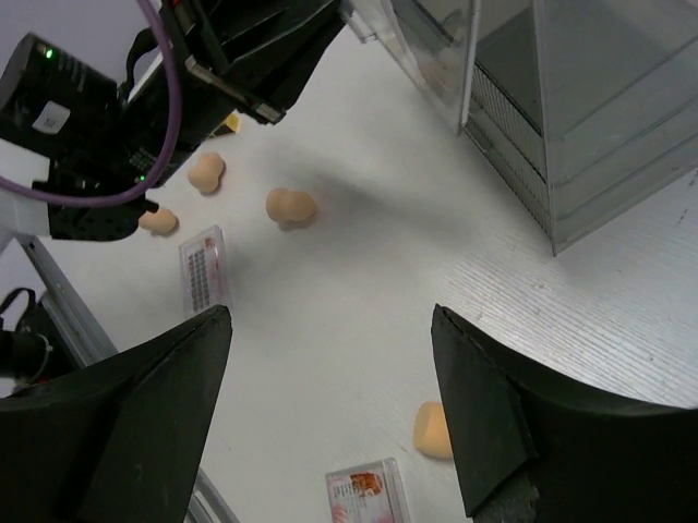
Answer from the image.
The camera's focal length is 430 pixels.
greater camera distance (the spot at [515, 326], the spot at [421, 144]) = spot at [421, 144]
proximity winner the spot at [63, 203] vs the spot at [320, 471] = spot at [63, 203]
closer to viewer the spot at [360, 118] vs the spot at [617, 196] = spot at [617, 196]
camera-to-spot at [638, 101] distance (inches) = 8.4
range the spot at [617, 196] to the spot at [421, 144] (inches) = 8.0
distance the spot at [515, 326] to the spot at [638, 101] (inches) = 7.6
